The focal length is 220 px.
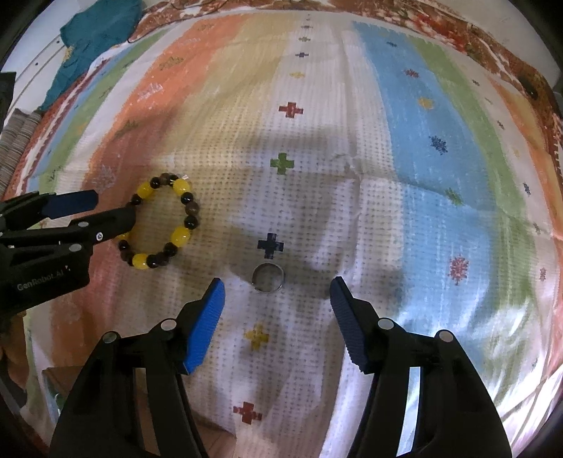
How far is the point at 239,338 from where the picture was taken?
11.8 cm

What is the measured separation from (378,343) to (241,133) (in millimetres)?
164

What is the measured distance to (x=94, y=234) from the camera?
0.088 m

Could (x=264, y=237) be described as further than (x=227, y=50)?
No

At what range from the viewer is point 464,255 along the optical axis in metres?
0.122

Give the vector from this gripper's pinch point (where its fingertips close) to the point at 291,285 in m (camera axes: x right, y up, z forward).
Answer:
(0.005, 0.004, -0.004)

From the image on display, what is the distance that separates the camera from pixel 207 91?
0.183 metres

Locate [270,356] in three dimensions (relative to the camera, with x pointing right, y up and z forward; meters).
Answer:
(-0.006, -0.074, 0.113)

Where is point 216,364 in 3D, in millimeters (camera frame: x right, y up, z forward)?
(-41, -84, 114)

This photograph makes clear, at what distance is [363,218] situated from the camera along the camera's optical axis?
0.435 ft

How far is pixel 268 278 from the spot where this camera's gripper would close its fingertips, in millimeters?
12

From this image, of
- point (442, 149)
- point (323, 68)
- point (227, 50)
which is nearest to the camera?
point (442, 149)

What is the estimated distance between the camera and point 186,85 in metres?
0.192

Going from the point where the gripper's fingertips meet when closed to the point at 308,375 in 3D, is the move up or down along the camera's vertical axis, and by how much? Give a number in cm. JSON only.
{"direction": "down", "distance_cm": 4.9}

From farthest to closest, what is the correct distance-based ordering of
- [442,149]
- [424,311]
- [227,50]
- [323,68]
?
[227,50]
[323,68]
[442,149]
[424,311]

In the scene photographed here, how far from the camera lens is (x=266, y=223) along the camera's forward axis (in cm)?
13.7

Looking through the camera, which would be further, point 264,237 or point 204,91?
point 204,91

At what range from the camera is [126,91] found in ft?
0.677

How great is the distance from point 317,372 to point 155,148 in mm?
218

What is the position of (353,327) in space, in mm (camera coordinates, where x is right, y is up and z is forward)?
(30, -40, 80)

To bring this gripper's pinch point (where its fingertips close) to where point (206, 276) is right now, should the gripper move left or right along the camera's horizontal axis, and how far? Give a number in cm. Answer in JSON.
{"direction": "left", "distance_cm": 4.9}

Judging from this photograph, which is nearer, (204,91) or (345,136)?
(345,136)

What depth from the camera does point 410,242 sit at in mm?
126

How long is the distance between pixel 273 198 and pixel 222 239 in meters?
0.043

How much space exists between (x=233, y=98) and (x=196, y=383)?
0.236 meters

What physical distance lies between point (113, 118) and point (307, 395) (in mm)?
353

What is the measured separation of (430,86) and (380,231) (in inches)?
9.05
